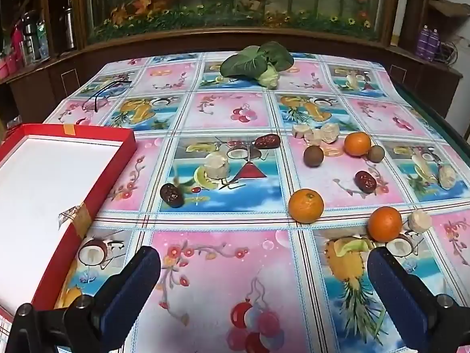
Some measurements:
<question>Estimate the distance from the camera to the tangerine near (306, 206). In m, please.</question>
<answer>0.214m</answer>
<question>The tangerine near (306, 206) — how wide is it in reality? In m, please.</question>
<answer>0.032m</answer>
